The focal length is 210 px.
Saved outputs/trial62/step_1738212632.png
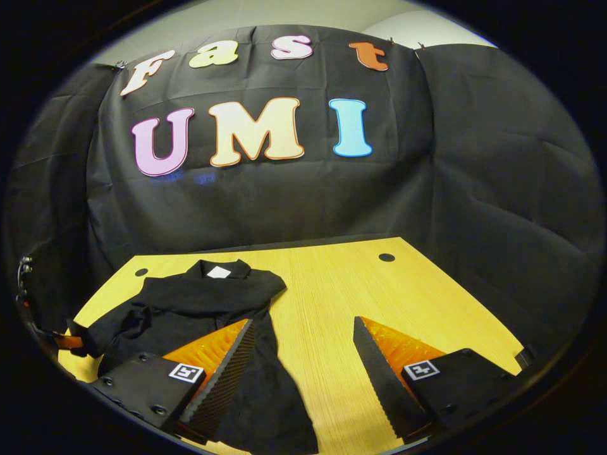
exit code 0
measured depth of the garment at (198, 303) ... 14.9 in
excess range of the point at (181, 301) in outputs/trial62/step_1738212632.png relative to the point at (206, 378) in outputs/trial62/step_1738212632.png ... 12.7 in
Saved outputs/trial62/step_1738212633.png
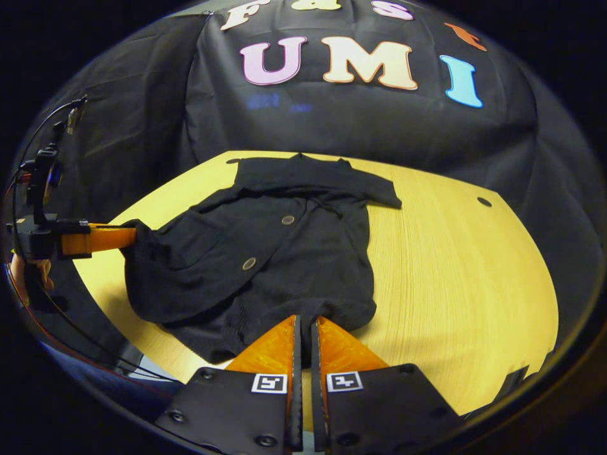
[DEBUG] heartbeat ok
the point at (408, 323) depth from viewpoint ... 7.4 in
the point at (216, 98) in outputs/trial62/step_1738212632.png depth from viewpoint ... 24.2 in
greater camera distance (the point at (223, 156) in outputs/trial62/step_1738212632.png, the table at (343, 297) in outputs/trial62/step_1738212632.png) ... the point at (223, 156) in outputs/trial62/step_1738212632.png
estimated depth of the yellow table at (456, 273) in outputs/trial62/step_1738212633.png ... 9.6 in
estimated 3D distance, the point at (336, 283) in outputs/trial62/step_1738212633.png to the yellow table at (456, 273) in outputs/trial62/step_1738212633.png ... 7.4 in
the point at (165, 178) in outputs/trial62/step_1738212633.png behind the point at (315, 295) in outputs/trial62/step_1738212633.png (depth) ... 28.0 in
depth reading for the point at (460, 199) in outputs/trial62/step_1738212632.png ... 28.4 in
